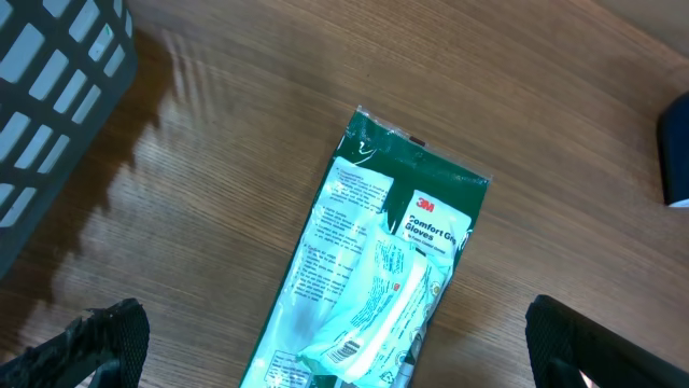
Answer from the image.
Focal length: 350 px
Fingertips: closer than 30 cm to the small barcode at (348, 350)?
Yes
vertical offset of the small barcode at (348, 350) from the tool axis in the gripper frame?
12.9 cm down
